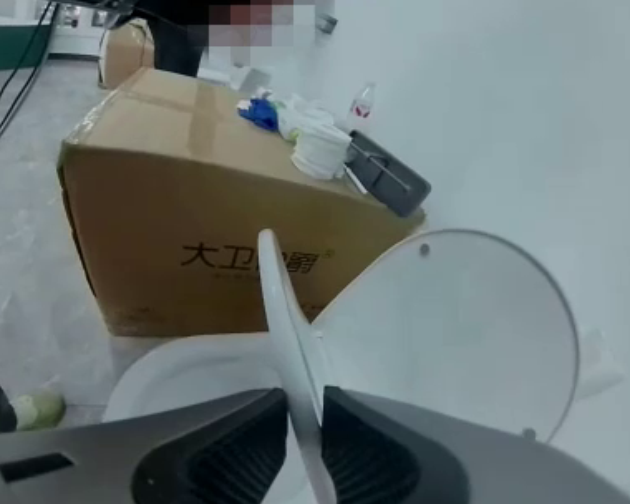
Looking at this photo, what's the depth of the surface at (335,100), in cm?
around 115.3 centimetres

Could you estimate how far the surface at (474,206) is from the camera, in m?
around 0.561 metres

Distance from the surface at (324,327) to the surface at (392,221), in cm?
around 33.6 centimetres

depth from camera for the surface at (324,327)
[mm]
around 521 millimetres

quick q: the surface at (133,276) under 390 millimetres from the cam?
nope

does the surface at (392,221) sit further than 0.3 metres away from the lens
yep

